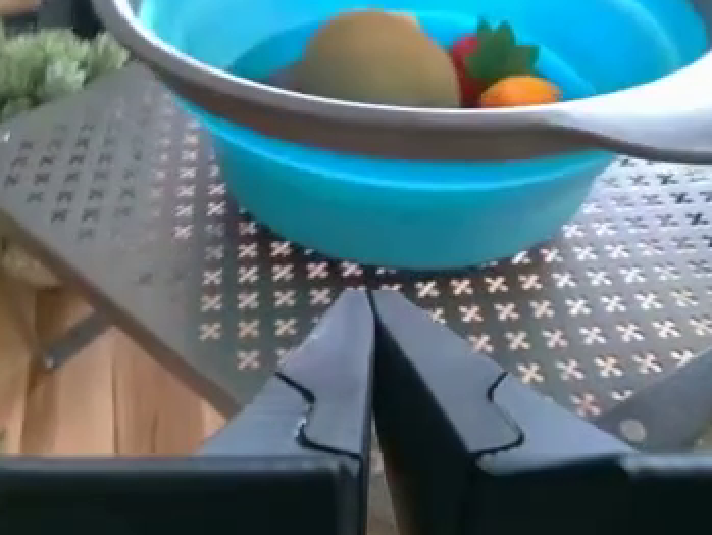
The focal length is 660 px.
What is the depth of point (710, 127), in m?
0.132
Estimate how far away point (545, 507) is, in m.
0.045
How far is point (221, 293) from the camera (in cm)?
20.9
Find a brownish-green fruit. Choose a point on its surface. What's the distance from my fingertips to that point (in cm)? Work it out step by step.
Where the fingertips would meet: pixel (377, 314), depth ≈ 10.9 cm
Brownish-green fruit: pixel (372, 60), depth ≈ 23.0 cm
Forward = object depth - fingertip depth = 23.0 - 10.9 = 12.1 cm
Right of the fingertips ≈ 1.0 cm
Down from the fingertips ≈ -6.8 cm
Straight-line distance = √(forward² + right² + down²) = √(12.1² + 1.0² + (-6.8)²) = 13.9 cm
